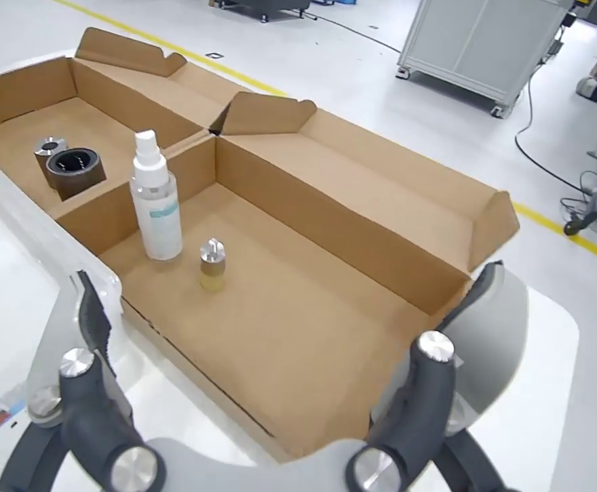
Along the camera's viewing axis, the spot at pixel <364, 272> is 371 mm out.
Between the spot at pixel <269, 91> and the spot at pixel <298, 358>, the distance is 2069 mm.
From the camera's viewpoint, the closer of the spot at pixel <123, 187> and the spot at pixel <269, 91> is the spot at pixel <123, 187>.
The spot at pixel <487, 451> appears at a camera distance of 268 mm.
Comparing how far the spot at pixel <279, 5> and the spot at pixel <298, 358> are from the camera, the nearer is the spot at pixel <298, 358>.
